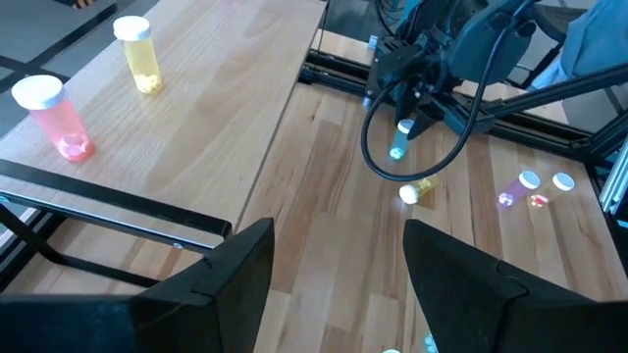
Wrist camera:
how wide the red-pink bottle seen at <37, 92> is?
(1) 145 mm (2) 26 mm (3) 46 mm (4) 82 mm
2
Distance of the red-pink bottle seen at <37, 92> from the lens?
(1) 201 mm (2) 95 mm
1
